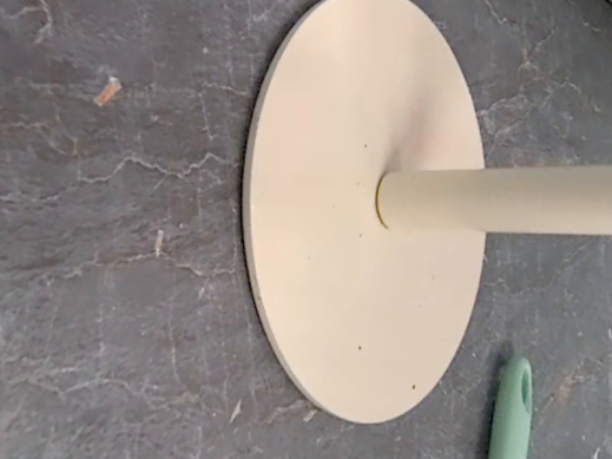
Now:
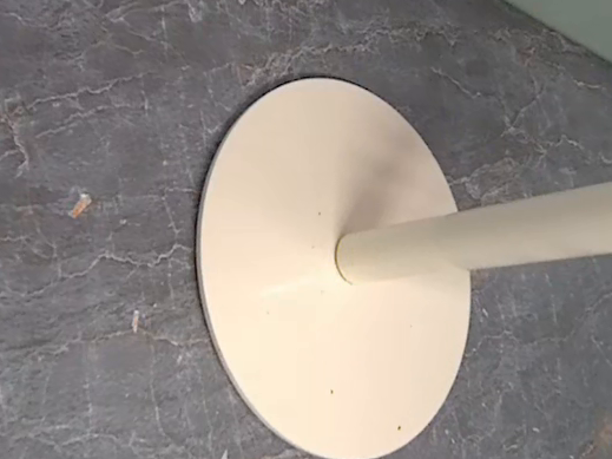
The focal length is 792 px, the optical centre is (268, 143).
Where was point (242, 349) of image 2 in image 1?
[278, 294]
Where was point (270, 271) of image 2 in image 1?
[314, 206]
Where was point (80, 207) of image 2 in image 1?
[108, 93]
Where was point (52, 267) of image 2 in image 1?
[71, 167]
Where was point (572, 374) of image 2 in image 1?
[545, 326]
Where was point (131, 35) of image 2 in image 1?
out of view
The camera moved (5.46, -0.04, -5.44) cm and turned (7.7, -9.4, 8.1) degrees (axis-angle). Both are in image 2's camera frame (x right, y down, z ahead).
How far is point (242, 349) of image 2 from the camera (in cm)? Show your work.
In image 1: (278, 294)
Lens distortion: small, but non-square pixels can throw off triangulation
Depth ≈ 27.8 cm
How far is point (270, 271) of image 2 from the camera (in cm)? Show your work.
In image 1: (314, 206)
Lens distortion: small, but non-square pixels can throw off triangulation
Depth ≈ 29.2 cm
